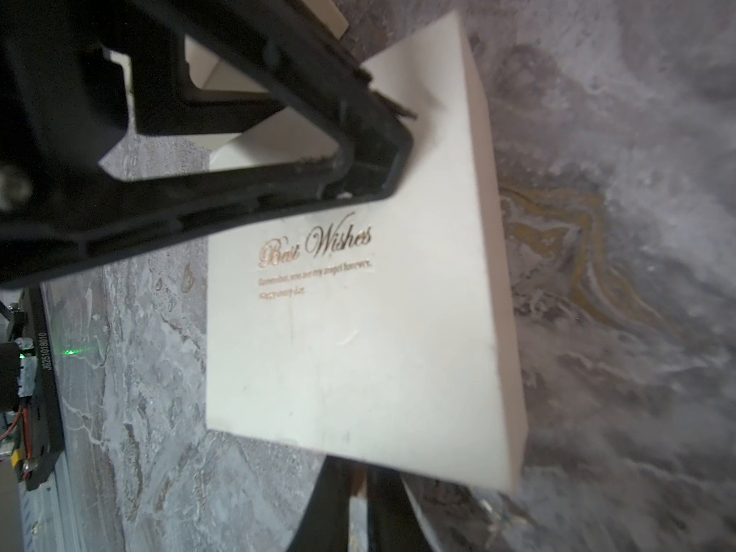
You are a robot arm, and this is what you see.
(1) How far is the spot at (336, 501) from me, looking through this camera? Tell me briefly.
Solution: The spot at (336, 501) has a depth from the camera of 71 millimetres.
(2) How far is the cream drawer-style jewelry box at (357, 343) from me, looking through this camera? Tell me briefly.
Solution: The cream drawer-style jewelry box at (357, 343) has a depth from the camera of 76 millimetres.
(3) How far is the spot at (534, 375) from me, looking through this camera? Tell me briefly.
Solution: The spot at (534, 375) has a depth from the camera of 85 millimetres.
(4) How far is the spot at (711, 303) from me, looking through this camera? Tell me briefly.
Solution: The spot at (711, 303) has a depth from the camera of 69 millimetres.
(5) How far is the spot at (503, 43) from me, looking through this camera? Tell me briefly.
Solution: The spot at (503, 43) has a depth from the camera of 96 millimetres.
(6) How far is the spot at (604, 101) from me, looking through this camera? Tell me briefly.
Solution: The spot at (604, 101) has a depth from the camera of 81 millimetres.
